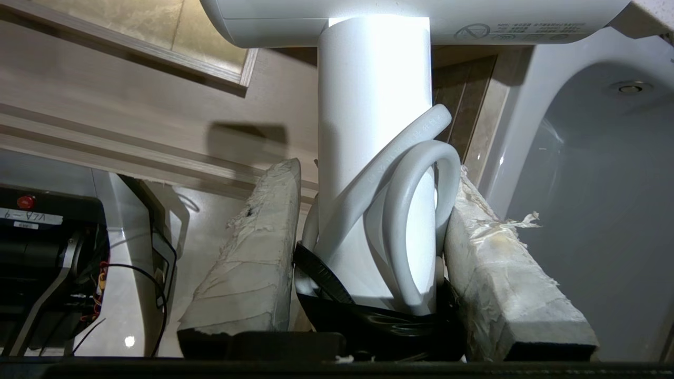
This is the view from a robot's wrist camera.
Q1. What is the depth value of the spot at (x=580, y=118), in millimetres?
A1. 837 millimetres.

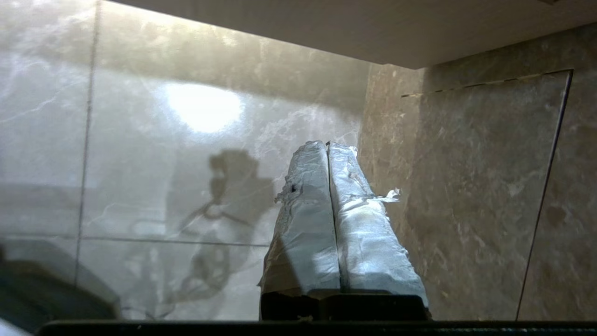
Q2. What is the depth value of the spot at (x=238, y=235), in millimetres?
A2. 635 millimetres.

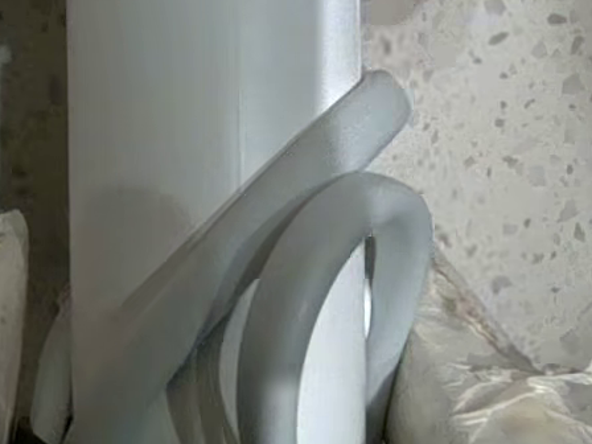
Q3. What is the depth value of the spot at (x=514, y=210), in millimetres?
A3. 211 millimetres.

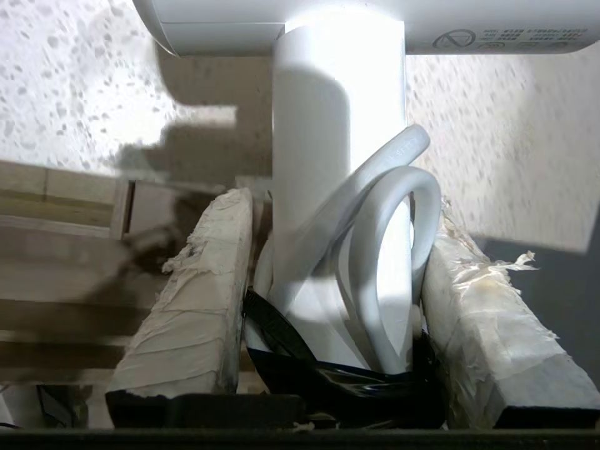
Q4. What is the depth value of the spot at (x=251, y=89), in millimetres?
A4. 233 millimetres.

